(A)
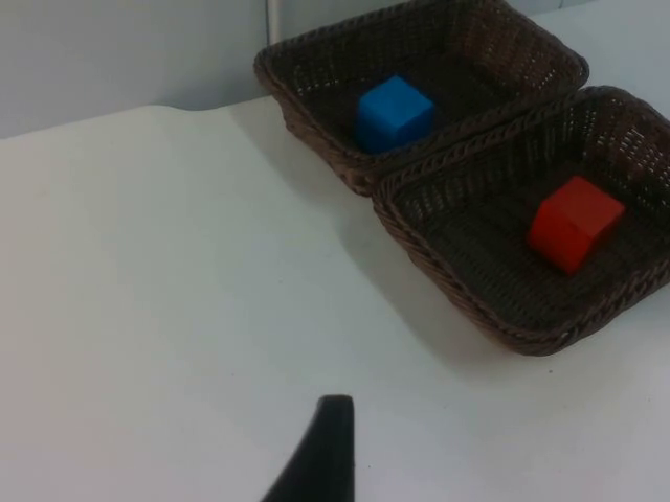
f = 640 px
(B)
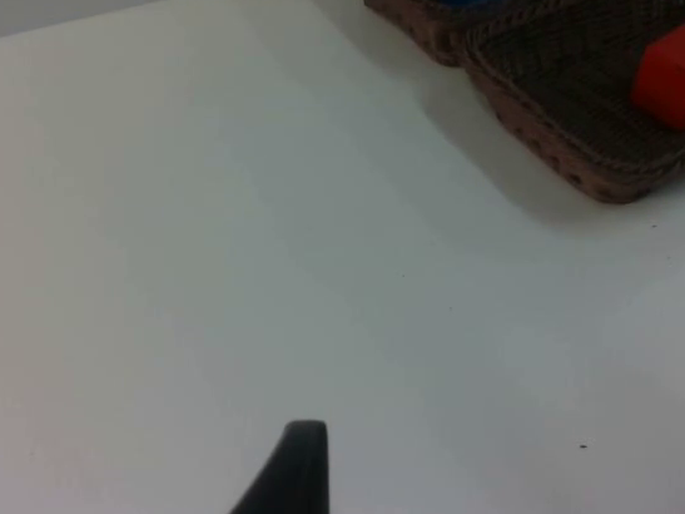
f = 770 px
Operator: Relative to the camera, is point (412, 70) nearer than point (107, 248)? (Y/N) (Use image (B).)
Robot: N.
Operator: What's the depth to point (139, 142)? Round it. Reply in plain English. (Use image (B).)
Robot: Judging by eye, point (139, 142) is 61 centimetres from the camera.
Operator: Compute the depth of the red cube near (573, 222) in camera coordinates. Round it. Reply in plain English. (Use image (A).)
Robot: Relative to the camera, the red cube near (573, 222) sits at a depth of 50 centimetres.
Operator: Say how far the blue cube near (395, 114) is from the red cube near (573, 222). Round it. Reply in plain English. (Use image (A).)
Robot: Going straight from the blue cube near (395, 114) to the red cube near (573, 222) covers 18 centimetres.
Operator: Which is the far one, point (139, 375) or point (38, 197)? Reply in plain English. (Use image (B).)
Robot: Between point (139, 375) and point (38, 197), the one lying at greater depth is point (38, 197).
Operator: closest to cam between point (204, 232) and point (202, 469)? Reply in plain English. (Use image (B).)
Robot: Of point (204, 232) and point (202, 469), the one in front from the camera's view is point (202, 469).
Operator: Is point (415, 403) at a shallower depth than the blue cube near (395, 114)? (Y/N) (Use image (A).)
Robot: Y.
